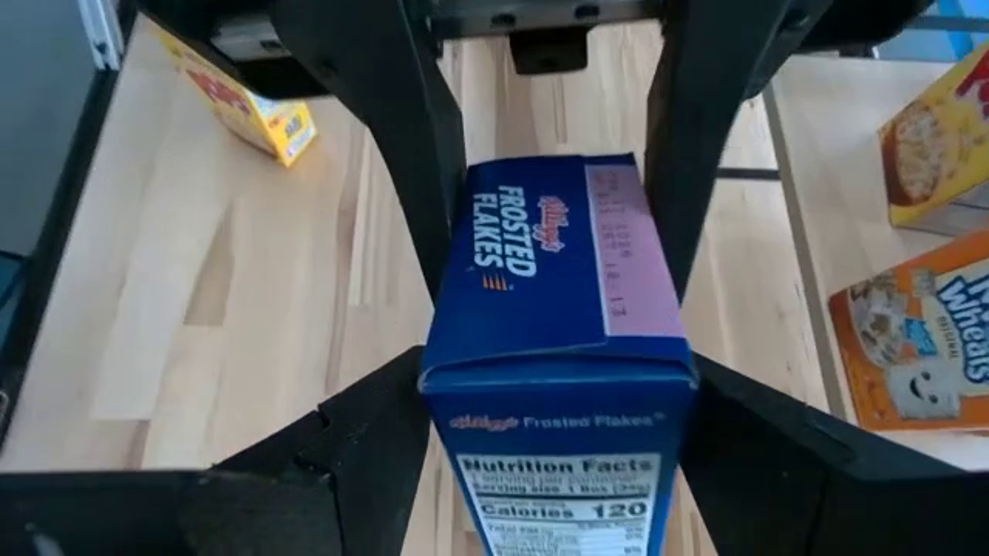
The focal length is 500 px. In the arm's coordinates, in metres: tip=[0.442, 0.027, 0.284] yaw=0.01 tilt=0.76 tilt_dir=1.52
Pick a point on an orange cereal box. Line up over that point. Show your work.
Orange cereal box: pixel (912, 315)
Where the gripper would land: (552, 363)
Error right in the picture ≈ 0.178 m
Error up in the picture ≈ 0.047 m
Picture right, in the arm's axes = (cos(yaw), sin(yaw)) = (cos(0.01), sin(0.01)) = (1.000, 0.010)
Picture up, in the arm's axes = (-sin(yaw), cos(yaw)) = (-0.010, 1.000)
Move = error right · picture right + error up · picture up = 0.178 · (1.000, 0.010) + 0.047 · (-0.010, 1.000) = (0.178, 0.049) m
Target = tip + move = (0.442, 0.027) + (0.178, 0.049) = (0.620, 0.076) m
Length of the move = √(0.178² + 0.049²) = 0.185 m
Lined up before moving (within 0.02 m)? 0.185 ≥ 0.02, so no
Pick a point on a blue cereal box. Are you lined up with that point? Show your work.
Blue cereal box: pixel (558, 380)
Where the gripper would land: (552, 363)
Error right in the picture ≈ -0.004 m
Error up in the picture ≈ -0.010 m
Picture right, in the arm's axes = (cos(yaw), sin(yaw)) = (cos(0.01), sin(0.01)) = (1.000, 0.010)
Picture up, in the arm's axes = (-sin(yaw), cos(yaw)) = (-0.010, 1.000)
Move = error right · picture right + error up · picture up = -0.004 · (1.000, 0.010) + (-0.010) · (-0.010, 1.000) = (-0.004, -0.010) m
Target = tip + move = (0.442, 0.027) + (-0.004, -0.010) = (0.438, 0.017) m
Length of the move = √((-0.004)² + (-0.010)²) = 0.011 m
Lined up (within 0.02 m)? 0.011 < 0.02, so yes
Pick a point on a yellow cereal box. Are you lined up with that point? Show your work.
Yellow cereal box: pixel (935, 136)
Where the gripper would land: (552, 363)
Error right in the picture ≈ 0.227 m
Error up in the picture ≈ 0.150 m
Picture right, in the arm's axes = (cos(yaw), sin(yaw)) = (cos(0.01), sin(0.01)) = (1.000, 0.010)
Picture up, in the arm's axes = (-sin(yaw), cos(yaw)) = (-0.010, 1.000)
Move = error right · picture right + error up · picture up = 0.227 · (1.000, 0.010) + 0.150 · (-0.010, 1.000) = (0.226, 0.152) m
Target = tip + move = (0.442, 0.027) + (0.226, 0.152) = (0.668, 0.179) m
Length of the move = √(0.226² + 0.152²) = 0.272 m
Lined up (within 0.02 m)? 0.272 ≥ 0.02, so no
